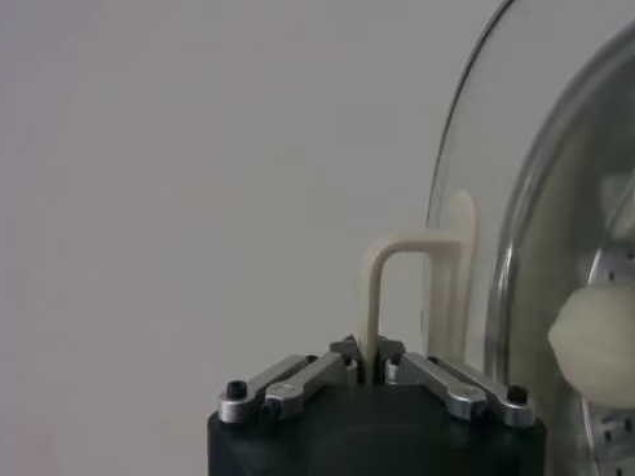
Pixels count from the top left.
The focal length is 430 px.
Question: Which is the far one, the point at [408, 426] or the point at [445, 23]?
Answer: the point at [445, 23]

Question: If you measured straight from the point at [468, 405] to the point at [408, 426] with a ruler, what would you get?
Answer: roughly 0.9 inches

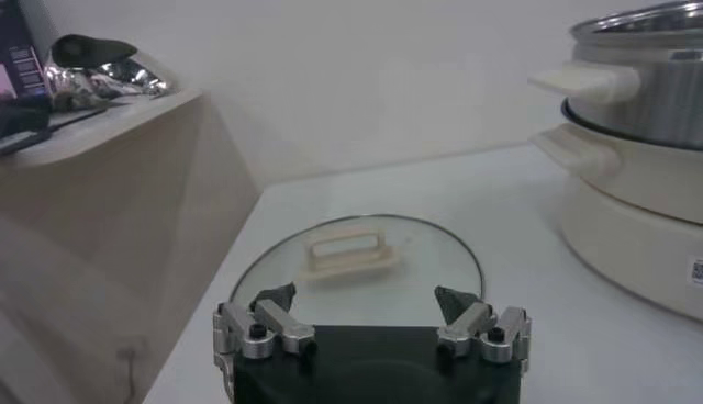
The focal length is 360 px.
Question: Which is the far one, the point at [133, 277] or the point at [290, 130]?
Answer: the point at [133, 277]

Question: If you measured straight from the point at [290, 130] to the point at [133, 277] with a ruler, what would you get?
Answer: roughly 21.0 inches

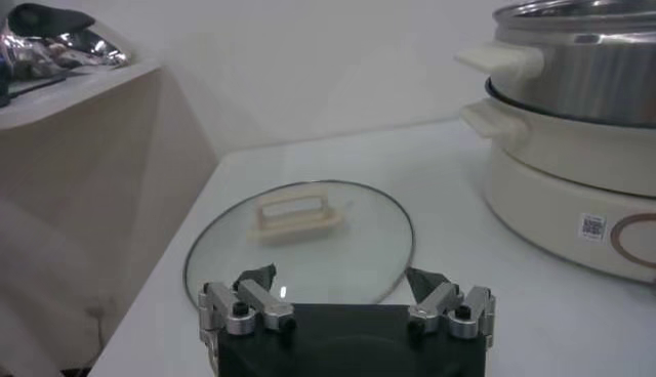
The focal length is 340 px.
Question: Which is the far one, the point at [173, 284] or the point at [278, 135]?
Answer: the point at [278, 135]

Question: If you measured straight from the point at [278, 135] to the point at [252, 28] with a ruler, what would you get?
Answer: roughly 8.1 inches

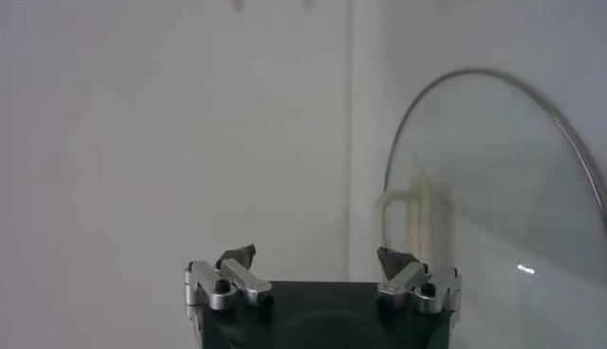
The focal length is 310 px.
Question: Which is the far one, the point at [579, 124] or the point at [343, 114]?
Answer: the point at [343, 114]

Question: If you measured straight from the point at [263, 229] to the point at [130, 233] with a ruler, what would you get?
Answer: roughly 9.6 inches

